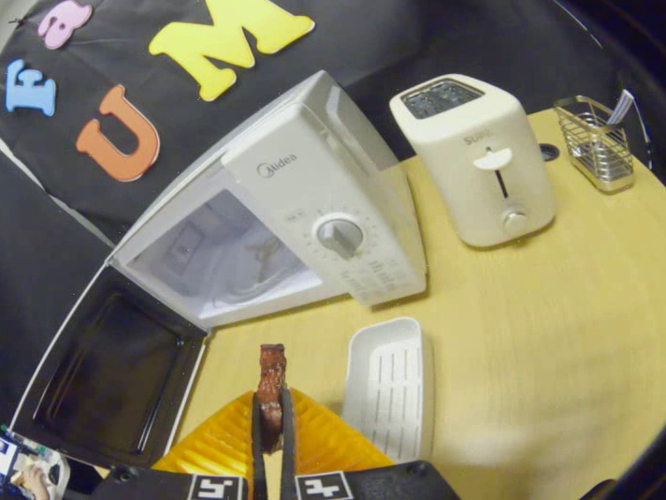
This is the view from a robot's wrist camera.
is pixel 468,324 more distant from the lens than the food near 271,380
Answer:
yes
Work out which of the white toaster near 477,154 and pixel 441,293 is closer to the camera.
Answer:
Pretty sure it's the white toaster near 477,154.
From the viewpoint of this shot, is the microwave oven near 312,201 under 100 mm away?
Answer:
no
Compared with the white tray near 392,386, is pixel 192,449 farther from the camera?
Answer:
no
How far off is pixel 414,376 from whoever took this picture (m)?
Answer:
The depth is 0.236 m.
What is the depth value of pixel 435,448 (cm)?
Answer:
The depth is 18.4 cm.
